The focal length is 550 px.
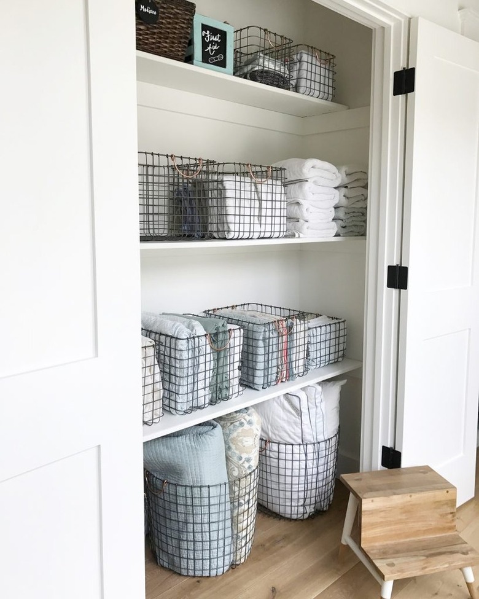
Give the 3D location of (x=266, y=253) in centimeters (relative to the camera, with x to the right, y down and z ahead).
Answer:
(13, -22, 261)

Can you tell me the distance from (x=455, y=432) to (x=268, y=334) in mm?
971

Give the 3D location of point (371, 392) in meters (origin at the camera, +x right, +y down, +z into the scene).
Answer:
(0.52, 0.37, 2.20)

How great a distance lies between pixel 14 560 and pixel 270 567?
1.17 meters

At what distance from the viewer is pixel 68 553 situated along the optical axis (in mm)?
1219

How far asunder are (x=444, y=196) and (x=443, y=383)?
2.49ft

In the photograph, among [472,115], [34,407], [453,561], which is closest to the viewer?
[34,407]

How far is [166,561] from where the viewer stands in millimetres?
1996

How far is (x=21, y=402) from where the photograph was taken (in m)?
1.10

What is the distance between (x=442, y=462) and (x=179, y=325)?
4.29 ft

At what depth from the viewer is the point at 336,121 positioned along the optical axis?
2.53m

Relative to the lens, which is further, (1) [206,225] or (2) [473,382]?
(2) [473,382]

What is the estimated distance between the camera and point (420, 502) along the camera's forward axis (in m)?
1.92

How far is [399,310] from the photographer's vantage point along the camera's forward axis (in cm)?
208

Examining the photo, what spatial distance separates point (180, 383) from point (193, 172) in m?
0.80

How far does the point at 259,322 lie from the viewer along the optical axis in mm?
2158

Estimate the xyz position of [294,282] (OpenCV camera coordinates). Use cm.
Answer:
(27, -8, 277)

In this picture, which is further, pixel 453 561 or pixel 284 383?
pixel 284 383

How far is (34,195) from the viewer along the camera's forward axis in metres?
1.09

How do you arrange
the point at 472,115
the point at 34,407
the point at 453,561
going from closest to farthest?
the point at 34,407 → the point at 453,561 → the point at 472,115

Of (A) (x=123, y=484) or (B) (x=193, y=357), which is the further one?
(B) (x=193, y=357)

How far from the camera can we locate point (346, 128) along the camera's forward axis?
98.3 inches

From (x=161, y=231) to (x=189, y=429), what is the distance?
28.2 inches
